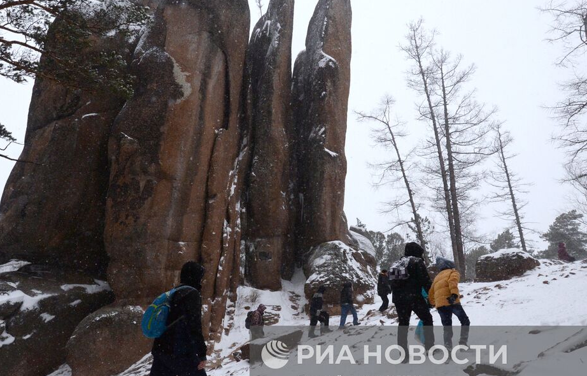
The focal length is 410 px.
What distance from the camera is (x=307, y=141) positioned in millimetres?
19858

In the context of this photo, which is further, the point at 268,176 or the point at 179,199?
the point at 268,176

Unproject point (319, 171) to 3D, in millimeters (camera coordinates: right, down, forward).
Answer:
(1079, -756, 18682)

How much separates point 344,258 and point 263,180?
4.76 m

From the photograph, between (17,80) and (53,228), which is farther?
(53,228)

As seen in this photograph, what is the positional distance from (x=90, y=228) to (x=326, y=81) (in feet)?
41.1

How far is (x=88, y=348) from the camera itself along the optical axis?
10.9 metres

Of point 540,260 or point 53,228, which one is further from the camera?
point 540,260

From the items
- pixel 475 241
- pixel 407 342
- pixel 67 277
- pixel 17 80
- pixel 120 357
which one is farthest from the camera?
pixel 475 241

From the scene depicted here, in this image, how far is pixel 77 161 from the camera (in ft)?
49.2

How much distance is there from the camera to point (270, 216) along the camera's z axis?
1761 centimetres

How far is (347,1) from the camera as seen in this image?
23040mm

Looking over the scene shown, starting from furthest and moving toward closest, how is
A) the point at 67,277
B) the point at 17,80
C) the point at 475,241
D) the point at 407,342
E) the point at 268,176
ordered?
the point at 475,241 > the point at 268,176 > the point at 67,277 > the point at 17,80 > the point at 407,342

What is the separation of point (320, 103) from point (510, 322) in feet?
44.5

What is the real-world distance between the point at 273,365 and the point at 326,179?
11111 millimetres

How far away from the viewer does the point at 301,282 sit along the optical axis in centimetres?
1766

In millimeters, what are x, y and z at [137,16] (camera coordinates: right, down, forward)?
(-3463, -3789, 8588)

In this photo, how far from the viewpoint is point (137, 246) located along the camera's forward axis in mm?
13157

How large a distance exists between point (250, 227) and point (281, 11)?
35.4 ft

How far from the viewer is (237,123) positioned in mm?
17350

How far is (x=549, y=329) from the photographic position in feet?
21.7

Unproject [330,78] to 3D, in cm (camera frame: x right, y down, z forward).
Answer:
(171, -536, 1997)

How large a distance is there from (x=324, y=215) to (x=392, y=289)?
1130 cm
